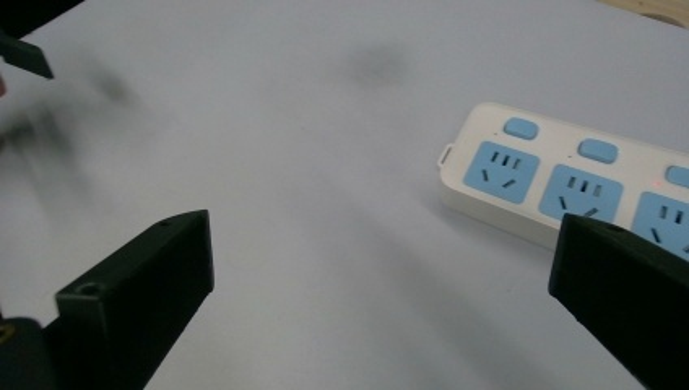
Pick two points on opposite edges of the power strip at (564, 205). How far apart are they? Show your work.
Physical span ≈ 7.1 cm
Edges: (553, 247), (585, 129)
Span in pixels = √((585 − 553)² + (247 − 129)²) = 122 px
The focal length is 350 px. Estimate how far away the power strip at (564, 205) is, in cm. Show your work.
Depth = focal length × physical span / span in pixels = 350 × 7.1 / 122 = 20.4 cm
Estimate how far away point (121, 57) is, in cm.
38.8
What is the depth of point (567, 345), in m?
0.178
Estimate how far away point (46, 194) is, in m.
0.311
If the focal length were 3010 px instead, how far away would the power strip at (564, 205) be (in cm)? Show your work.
Depth = focal length × physical span / span in pixels = 3010 × 7.1 / 122 = 175.2 cm
